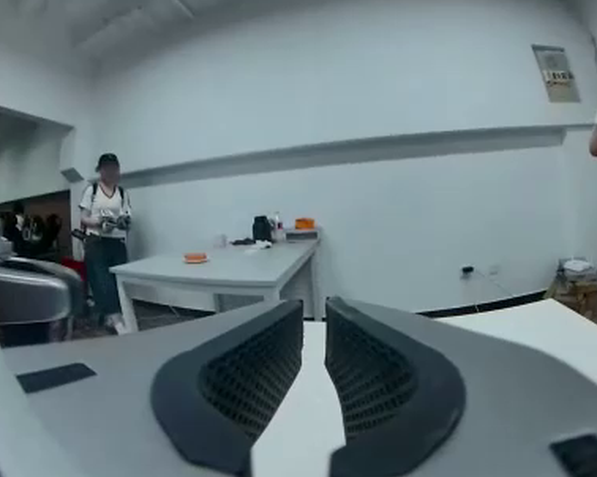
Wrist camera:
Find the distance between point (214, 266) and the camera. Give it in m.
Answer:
1.26 metres.
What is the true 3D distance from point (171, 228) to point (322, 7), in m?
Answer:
2.58 metres.
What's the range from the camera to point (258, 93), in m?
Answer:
1.76 metres.
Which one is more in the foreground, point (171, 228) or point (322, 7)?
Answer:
Point (322, 7).
